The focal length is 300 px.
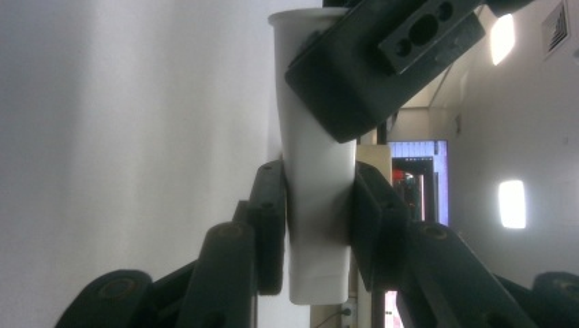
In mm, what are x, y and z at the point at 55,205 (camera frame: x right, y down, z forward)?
(-73, 13, 92)

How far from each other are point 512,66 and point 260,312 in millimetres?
3133

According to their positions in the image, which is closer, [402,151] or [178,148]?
[178,148]

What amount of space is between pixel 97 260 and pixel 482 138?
134.21 inches

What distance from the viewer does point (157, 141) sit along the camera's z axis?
0.449 ft

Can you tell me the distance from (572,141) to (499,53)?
1.087 meters

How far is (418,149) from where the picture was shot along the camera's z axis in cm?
338.4

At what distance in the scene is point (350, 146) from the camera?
0.268 ft

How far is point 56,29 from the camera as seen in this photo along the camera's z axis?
0.092 metres

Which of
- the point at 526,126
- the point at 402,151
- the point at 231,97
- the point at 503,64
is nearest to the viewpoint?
the point at 231,97

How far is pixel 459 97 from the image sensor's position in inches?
127.31

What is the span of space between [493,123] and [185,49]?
10.670 feet

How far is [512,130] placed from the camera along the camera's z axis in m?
2.512

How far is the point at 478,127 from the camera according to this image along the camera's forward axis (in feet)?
9.648

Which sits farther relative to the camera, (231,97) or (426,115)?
(426,115)

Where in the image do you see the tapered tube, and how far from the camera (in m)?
(310, 129), 0.080 m

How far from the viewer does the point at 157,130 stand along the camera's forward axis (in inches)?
5.38

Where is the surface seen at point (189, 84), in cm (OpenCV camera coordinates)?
(-5.4, -4.3, 16.0)
